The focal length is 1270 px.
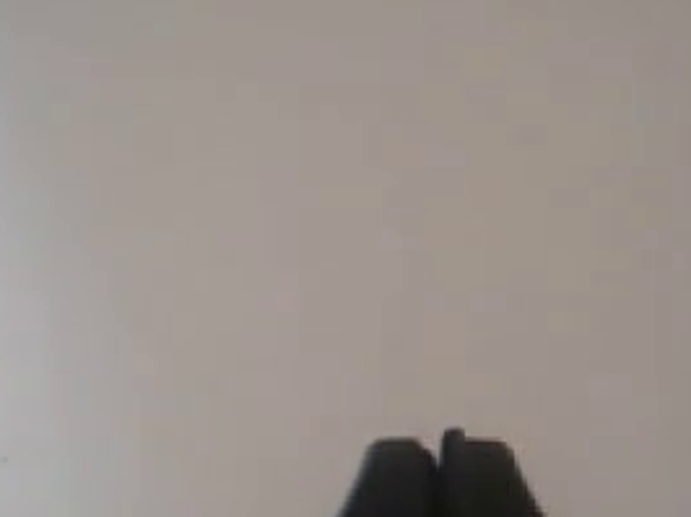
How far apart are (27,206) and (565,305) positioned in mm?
142

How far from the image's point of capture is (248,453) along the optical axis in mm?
272

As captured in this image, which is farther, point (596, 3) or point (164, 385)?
point (596, 3)

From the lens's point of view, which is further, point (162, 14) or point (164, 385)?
point (162, 14)

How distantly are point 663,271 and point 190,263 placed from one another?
0.374 feet

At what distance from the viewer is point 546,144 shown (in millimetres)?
336

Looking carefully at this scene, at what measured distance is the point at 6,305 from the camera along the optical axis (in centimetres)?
31.2

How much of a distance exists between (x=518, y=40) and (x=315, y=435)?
0.15 m

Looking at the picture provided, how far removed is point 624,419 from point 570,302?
0.117 ft

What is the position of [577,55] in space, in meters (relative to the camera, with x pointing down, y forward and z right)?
(-0.058, 0.363, 0.067)

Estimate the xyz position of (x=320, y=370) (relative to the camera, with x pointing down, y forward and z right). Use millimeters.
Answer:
(25, 287, -5)

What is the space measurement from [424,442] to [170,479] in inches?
2.09

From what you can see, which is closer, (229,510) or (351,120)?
(229,510)

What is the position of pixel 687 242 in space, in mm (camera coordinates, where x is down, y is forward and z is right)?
(-4, 304, 82)

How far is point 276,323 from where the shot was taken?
29.9 cm

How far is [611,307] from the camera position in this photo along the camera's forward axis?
292mm

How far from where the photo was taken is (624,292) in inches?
11.60

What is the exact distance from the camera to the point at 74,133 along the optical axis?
35.8cm

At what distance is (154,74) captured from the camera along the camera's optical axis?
0.38 meters

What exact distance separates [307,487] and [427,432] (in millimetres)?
28

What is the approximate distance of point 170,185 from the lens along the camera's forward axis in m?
0.34
